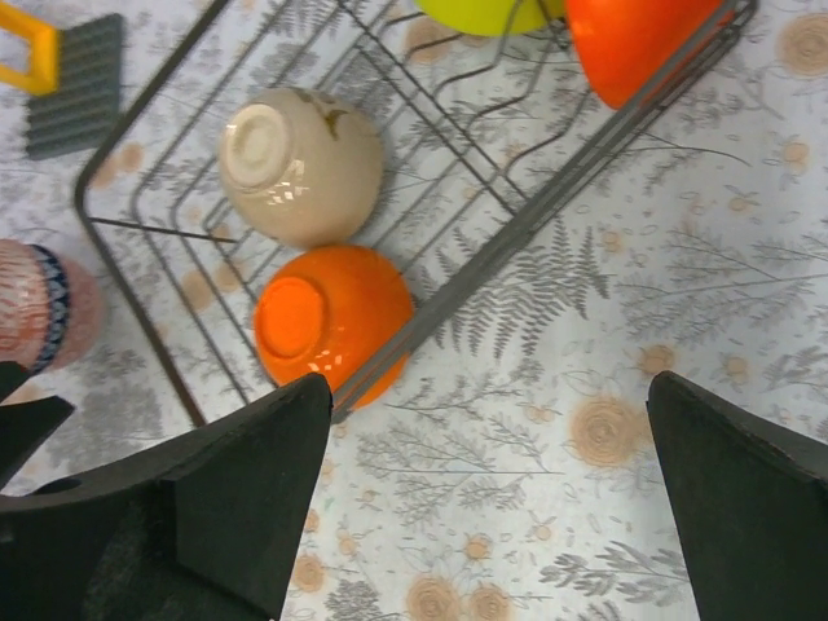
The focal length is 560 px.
Q1. Could you tell me the width of the beige bowl near (302, 148)?
A1. 10.6 centimetres

Q2. What's the depth of the yellow-green bowl near (472, 25) in this frame?
A2. 32.3 centimetres

Q3. Calculate the distance from the pink-red patterned bowl near (39, 317) to the orange bowl near (335, 307).
A3. 28.8 centimetres

